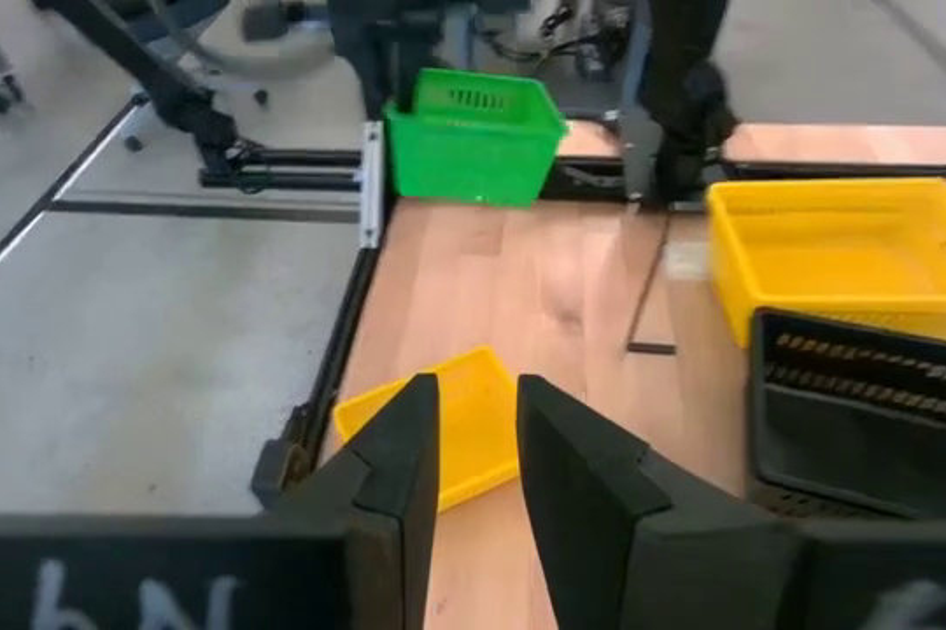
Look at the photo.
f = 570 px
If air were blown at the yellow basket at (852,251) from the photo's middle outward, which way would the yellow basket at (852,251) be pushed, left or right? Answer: right
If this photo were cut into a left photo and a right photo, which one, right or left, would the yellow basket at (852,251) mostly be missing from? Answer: left
